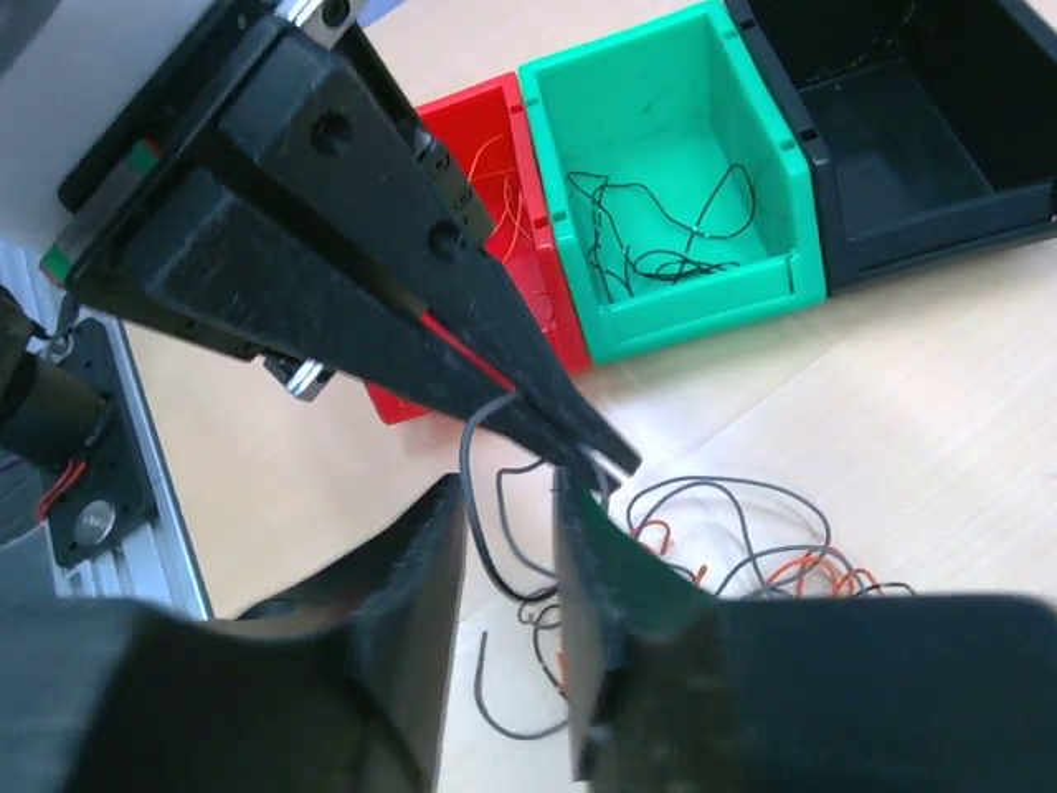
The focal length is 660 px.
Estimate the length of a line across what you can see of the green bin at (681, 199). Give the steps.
Actual size ≈ 12.0 cm
Opposite edges: (551, 213), (794, 143)
Size in the image = √((794 − 551)² + (213 − 143)²) = 253 px
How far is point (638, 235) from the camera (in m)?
0.399
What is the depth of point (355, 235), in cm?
12.6
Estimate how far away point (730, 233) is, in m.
0.380
